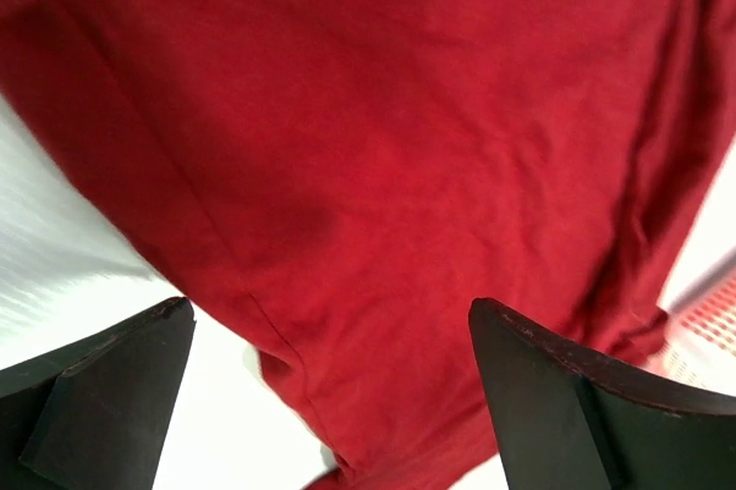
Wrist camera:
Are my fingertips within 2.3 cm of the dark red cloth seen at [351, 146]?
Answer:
nope
